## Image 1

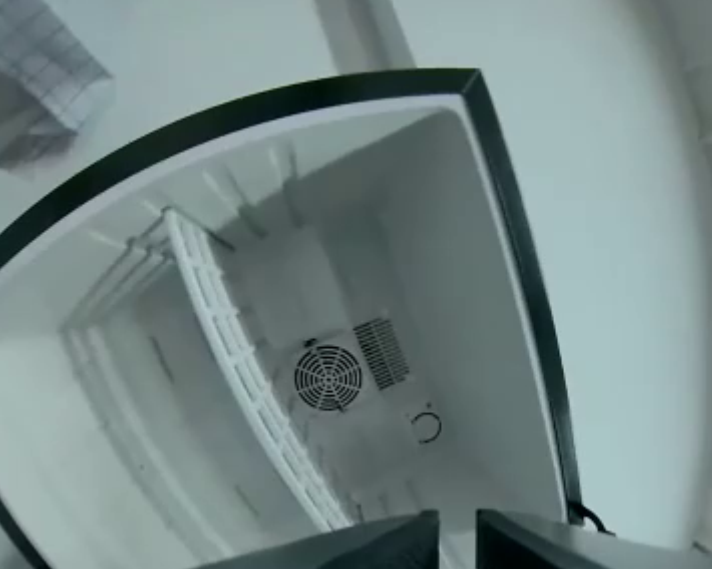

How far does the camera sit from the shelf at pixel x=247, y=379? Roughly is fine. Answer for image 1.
220 mm.
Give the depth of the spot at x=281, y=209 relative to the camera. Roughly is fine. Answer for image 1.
286 mm.
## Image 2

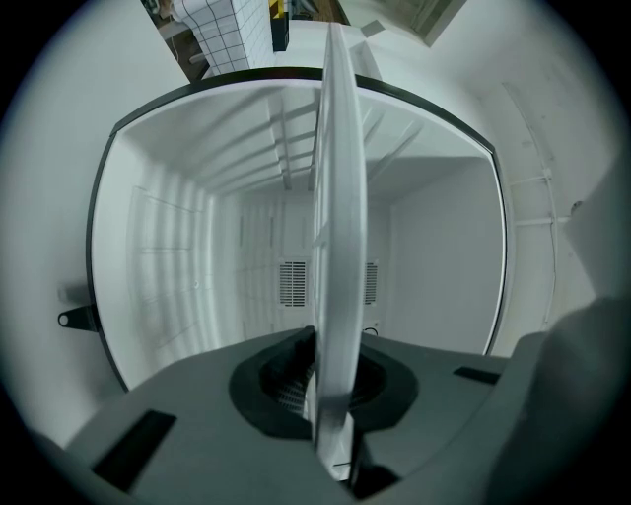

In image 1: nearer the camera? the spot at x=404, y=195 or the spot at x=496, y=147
The spot at x=496, y=147.
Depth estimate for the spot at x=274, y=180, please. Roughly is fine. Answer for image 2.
212 mm.
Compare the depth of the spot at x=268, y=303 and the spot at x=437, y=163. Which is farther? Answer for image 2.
The spot at x=268, y=303.
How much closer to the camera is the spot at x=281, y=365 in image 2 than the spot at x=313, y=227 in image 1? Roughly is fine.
300 mm.
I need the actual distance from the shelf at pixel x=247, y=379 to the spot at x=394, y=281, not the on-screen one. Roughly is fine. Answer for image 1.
220 mm.
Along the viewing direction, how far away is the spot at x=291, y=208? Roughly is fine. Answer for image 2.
270 mm.
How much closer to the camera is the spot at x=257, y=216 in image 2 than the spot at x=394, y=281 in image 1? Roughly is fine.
118 mm.
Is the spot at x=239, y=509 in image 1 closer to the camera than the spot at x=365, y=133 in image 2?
Nope.
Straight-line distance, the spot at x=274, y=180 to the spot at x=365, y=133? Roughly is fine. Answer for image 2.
148 mm.
